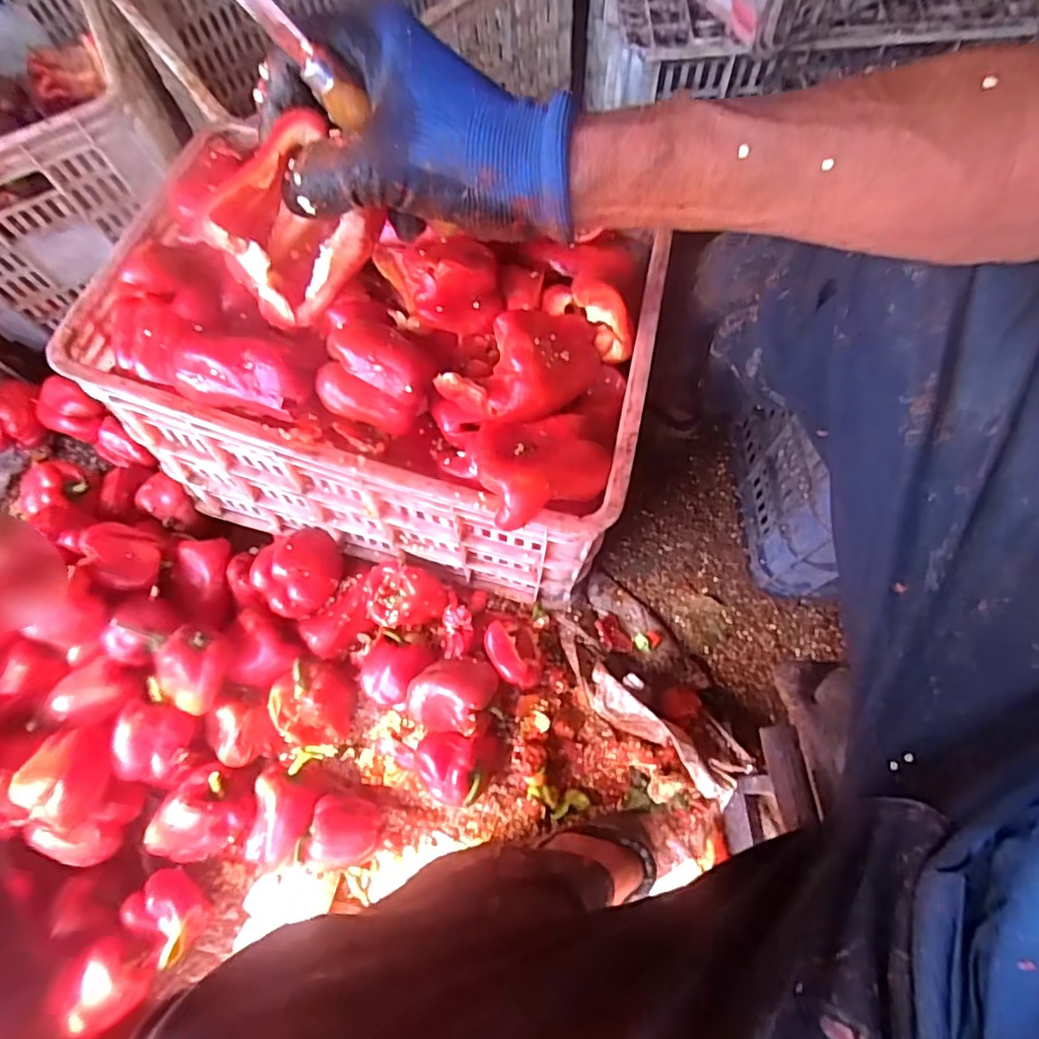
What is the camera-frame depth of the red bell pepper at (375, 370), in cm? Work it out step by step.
Edge pixels: (325, 346), (430, 387)
Physical size parallel to the image plane ~ 9.1 cm
Apparent size = sqrt((430 - 325)**2 + (387 - 346)**2) = 113 px
Focal length ~ 620 px
Depth = focal length * physical size / apparent size = 620 * 9.1 / 113 = 49.9 cm
